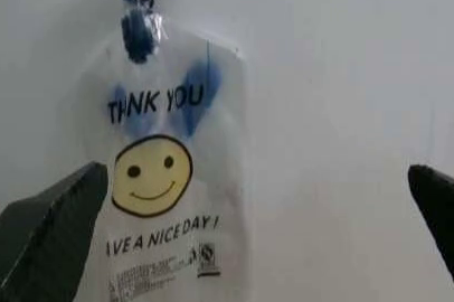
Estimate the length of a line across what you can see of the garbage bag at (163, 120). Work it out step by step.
Real span ≈ 24.5 cm
Edges: (84, 121), (244, 119)
Span in the image = √((244 - 84)² + (121 - 119)²) = 160 px
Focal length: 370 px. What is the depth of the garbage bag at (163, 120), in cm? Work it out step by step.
Distance from the camera = focal length × real span / span in the image = 370 × 24.5 / 160 = 56.7 cm
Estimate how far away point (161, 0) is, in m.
0.518
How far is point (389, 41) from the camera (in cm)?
49.9
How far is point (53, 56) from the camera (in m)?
0.548
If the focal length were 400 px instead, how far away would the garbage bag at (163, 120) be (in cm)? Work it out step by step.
Distance from the camera = focal length × real span / span in the image = 400 × 24.5 / 160 = 61.2 cm
